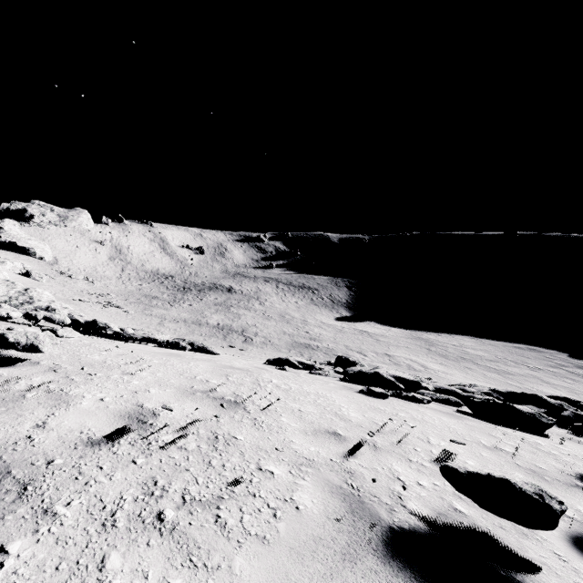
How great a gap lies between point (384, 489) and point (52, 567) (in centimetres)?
218

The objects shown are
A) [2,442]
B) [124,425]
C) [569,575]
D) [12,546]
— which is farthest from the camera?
[124,425]

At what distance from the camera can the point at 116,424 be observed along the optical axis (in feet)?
8.95

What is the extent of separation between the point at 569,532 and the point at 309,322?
46.9m

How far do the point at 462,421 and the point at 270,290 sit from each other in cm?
6778

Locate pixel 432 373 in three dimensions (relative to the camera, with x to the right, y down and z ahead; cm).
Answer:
(1350, 782, 2797)

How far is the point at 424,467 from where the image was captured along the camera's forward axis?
2.89 meters

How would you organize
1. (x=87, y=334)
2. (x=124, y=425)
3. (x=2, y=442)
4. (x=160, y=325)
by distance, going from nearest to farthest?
(x=2, y=442)
(x=124, y=425)
(x=87, y=334)
(x=160, y=325)

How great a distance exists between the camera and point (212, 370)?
5.13 meters

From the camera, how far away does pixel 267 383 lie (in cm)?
490

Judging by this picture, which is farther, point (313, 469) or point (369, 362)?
point (369, 362)

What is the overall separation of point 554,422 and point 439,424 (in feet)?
8.93

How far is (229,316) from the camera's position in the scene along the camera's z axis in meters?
45.2

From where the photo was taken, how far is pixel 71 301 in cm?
3531

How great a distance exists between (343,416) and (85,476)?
9.51ft

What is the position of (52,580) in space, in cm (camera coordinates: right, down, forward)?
(-106, 128, 129)

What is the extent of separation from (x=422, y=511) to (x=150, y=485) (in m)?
1.99

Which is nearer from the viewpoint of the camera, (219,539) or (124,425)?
(219,539)

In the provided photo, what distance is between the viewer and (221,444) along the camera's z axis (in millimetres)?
2697

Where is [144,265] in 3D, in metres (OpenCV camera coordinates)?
(-39.30, -6.94, 77.88)

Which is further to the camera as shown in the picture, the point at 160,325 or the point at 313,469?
the point at 160,325

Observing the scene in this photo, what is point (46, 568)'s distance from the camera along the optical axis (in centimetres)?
133

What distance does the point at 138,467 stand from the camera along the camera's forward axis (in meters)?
2.16
